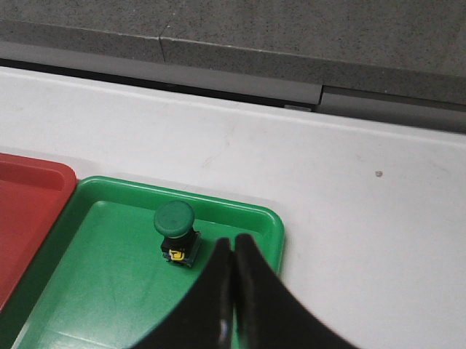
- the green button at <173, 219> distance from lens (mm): 334
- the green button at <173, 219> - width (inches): 1.5
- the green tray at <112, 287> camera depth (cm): 37.5
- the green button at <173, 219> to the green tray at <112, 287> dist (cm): 11.1
